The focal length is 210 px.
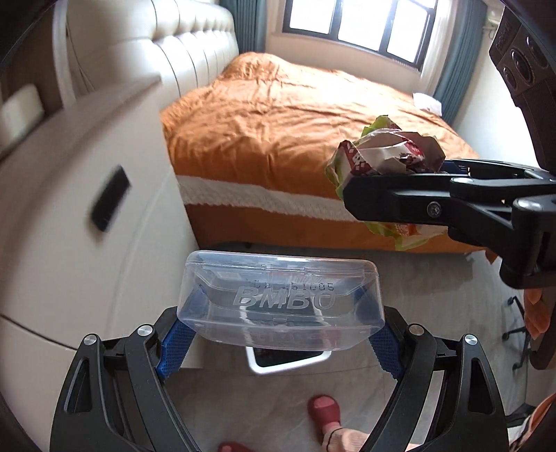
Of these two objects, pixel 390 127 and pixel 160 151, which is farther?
pixel 160 151

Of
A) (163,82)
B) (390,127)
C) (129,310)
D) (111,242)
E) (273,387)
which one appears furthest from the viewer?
(273,387)

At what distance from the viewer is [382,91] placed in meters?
1.35

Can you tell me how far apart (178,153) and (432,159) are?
608 millimetres

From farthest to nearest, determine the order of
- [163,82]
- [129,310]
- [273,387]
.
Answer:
1. [273,387]
2. [163,82]
3. [129,310]

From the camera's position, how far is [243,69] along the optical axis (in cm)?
105.7

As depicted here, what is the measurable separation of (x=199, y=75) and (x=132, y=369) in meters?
1.06

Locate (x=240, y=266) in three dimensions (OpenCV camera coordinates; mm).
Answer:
(-15, 13, 83)

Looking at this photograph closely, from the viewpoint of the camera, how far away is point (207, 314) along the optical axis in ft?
0.23

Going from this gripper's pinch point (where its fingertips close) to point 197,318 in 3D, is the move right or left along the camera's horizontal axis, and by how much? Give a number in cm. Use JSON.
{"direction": "left", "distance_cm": 2.9}

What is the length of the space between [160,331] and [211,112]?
31.51 inches

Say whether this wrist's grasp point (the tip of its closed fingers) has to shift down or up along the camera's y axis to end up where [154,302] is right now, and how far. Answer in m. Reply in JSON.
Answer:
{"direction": "down", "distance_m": 0.082}

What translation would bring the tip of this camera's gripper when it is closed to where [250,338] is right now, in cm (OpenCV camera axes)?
(-1.2, 1.2, -4.5)

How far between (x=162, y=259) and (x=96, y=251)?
180 millimetres

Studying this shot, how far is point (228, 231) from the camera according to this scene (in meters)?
0.76

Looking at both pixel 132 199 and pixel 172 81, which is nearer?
pixel 132 199

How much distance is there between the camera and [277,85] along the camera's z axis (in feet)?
3.16

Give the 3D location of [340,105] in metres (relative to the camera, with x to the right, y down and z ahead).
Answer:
(0.302, -0.622, 0.883)

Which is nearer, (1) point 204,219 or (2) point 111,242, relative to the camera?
(2) point 111,242

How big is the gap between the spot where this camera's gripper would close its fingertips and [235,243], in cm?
87.4

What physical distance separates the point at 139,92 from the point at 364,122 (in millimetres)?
899

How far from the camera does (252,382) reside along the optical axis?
2.080 feet

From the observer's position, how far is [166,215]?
347 millimetres

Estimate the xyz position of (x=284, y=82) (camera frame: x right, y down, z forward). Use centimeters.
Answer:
(3.7, -86.7, 102.0)

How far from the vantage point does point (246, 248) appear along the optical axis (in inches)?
38.39

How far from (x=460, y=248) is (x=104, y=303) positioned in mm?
1408

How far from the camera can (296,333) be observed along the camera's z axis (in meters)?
0.08
